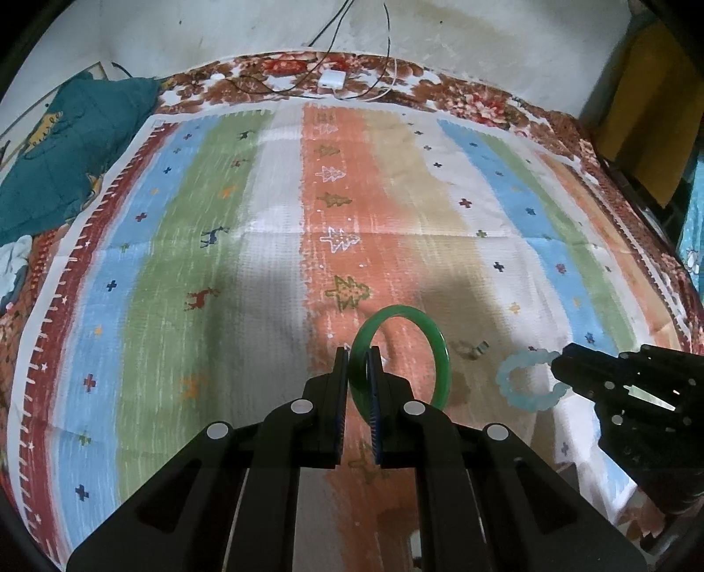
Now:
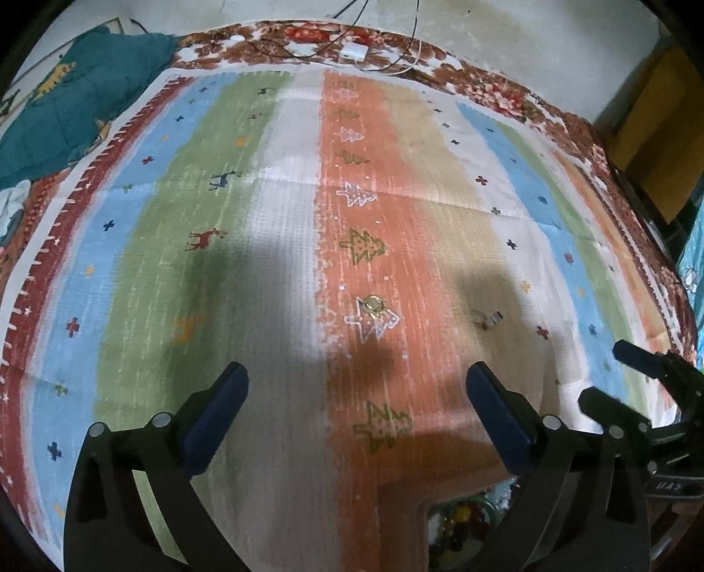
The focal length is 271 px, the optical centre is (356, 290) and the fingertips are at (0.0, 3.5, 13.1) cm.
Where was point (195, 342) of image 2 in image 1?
[201, 398]
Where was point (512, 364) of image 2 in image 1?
[502, 391]
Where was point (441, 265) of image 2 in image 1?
[426, 301]
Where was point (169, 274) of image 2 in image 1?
[172, 335]
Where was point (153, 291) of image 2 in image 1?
[159, 351]
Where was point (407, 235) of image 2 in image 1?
[391, 275]
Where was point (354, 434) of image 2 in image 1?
[349, 469]
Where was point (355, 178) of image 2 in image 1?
[337, 222]
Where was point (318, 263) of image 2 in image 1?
[306, 314]
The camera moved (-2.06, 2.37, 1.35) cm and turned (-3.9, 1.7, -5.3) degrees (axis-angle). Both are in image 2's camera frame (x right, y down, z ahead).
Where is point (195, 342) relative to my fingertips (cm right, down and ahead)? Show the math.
In image 1: (201, 398)
Lens distortion: too large to triangulate
Depth by eye ≈ 16.8 cm
Right of the camera ≈ -11.6 cm
Down from the camera ≈ 3.8 cm
From the fingertips = (right, down, depth) − fingertips = (-11.6, 3.8, 16.8) − (0.0, 3.5, 13.1) = (-11.6, 0.3, 3.7) cm
Between the fingers? no
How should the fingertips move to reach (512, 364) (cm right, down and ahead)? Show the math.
In image 1: (502, 391)
Lens distortion: large, but it has little effect on this depth
Without the rotation = (502, 391) rotated by (3.9, -1.7, 5.3) degrees = (480, 381)
Parallax in x = 480 − 512 = -32 px
Pixels from centre = 480 − 356 = 124 px
Depth = (focal length × move right − pixels from centre × move ahead) ÷ parallax = (271 × (-2.06) − 124 × 1.35) ÷ (-32) = (-558.26 − 167.4) ÷ (-32) = -725.66 ÷ (-32) = 22.7 cm
Right of the camera ≈ 15.2 cm
Down from the camera ≈ 7.2 cm
From the fingertips = (right, down, depth) − fingertips = (15.2, 7.2, 22.7) − (0.0, 3.5, 13.1) = (15.2, 3.7, 9.6) cm
Between the fingers? no
